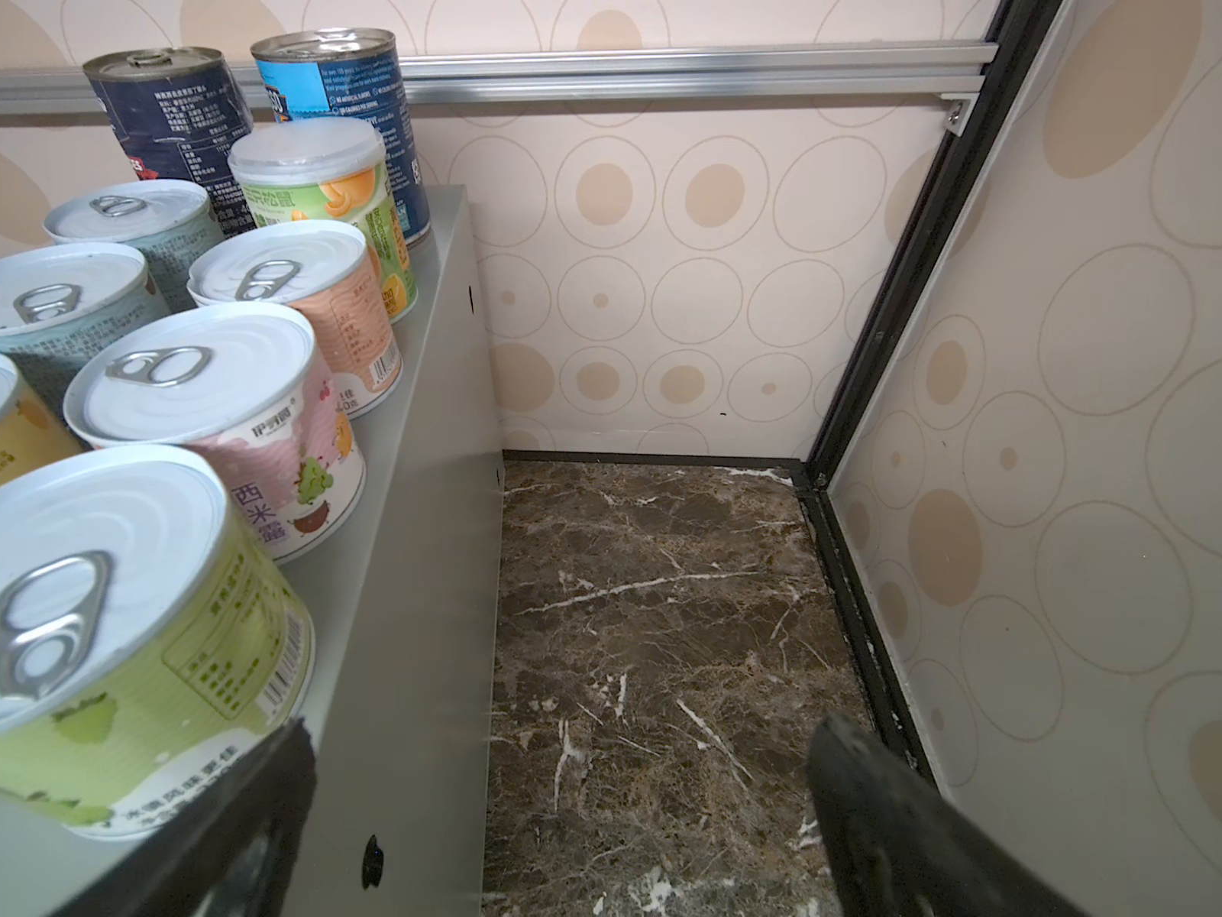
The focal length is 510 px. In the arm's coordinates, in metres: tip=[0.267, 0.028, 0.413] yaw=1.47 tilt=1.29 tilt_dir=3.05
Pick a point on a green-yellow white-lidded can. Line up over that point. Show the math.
Green-yellow white-lidded can: at (83, 647)
Spot straight below the gripper: (559, 749)
Gap right in the image: about -0.096 m
Gap up in the image: about 0.017 m
Image right, in the arm's axes = (cos(yaw), sin(yaw)) = (cos(1.47), sin(1.47)) = (0.101, 0.995)
Image up, in the arm's axes = (-sin(yaw), cos(yaw)) = (-0.995, 0.101)
Move = gap right * image right + gap up * image up = -0.096 * (0.101, 0.995) + 0.017 * (-0.995, 0.101) = (-0.027, -0.094) m
Goal = tip + move = (0.267, 0.028) + (-0.027, -0.094) = (0.240, -0.066) m
Length of the move = sqrt((-0.027)^2 + (-0.094)^2) = 0.098 m
Lined up already (within 0.02 m)? 0.098 >= 0.02, so no
